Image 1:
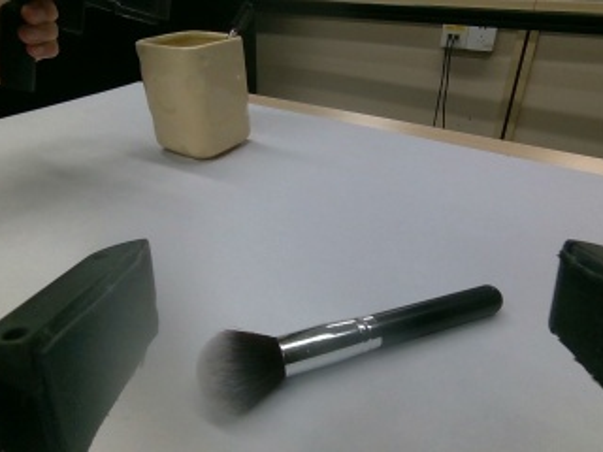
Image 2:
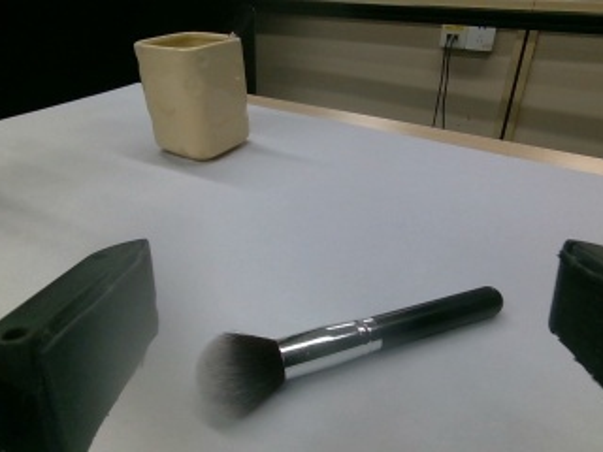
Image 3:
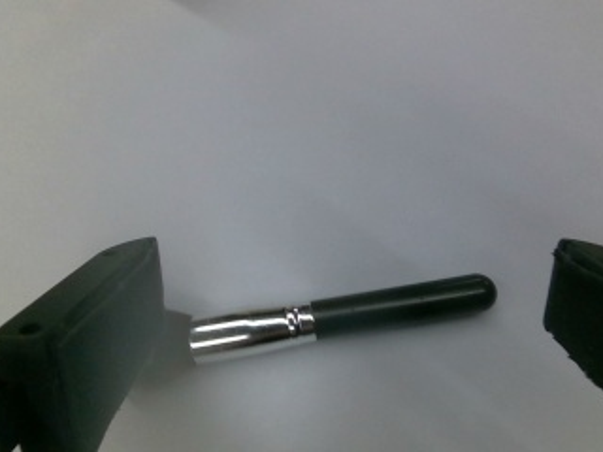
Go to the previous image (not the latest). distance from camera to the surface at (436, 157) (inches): 16
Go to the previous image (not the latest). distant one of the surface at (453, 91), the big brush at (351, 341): surface at (453, 91)
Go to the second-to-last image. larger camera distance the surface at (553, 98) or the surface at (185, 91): surface at (553, 98)
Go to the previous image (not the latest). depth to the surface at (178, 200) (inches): 14
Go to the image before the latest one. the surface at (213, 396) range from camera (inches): 7
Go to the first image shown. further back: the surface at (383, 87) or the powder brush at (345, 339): surface at (383, 87)
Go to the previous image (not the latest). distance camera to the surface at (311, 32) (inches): 63
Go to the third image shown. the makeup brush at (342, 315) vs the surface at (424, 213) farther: surface at (424, 213)
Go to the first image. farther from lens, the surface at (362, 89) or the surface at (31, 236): surface at (362, 89)
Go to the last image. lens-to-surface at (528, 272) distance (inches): 7
